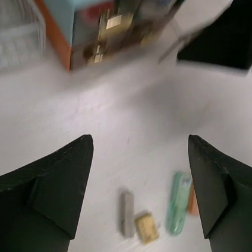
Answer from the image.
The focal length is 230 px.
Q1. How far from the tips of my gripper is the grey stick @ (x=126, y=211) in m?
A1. The fingertips are 0.191 m from the grey stick @ (x=126, y=211).

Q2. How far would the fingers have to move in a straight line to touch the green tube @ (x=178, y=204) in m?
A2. Around 0.211 m to the green tube @ (x=178, y=204).

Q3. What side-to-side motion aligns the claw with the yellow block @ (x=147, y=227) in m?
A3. For the yellow block @ (x=147, y=227): 0.005 m to the right.

